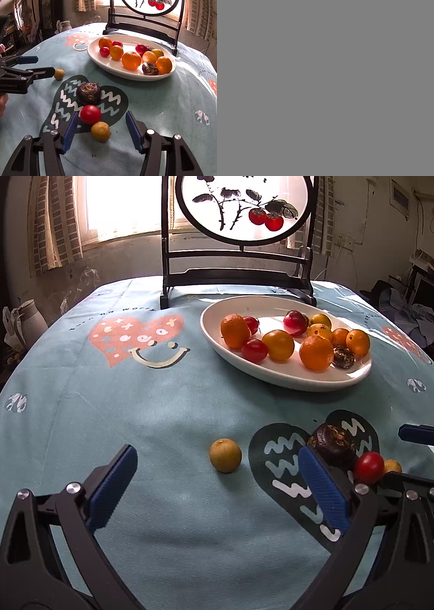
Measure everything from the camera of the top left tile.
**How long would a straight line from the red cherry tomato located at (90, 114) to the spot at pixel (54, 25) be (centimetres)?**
163.5 centimetres

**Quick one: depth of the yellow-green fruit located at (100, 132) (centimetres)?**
11.6 centimetres

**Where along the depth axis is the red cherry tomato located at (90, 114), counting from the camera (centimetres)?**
13.1 centimetres

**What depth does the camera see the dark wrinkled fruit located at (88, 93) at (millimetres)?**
157 millimetres

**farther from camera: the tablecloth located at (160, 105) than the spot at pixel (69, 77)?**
No

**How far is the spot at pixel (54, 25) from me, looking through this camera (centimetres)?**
113.4 centimetres

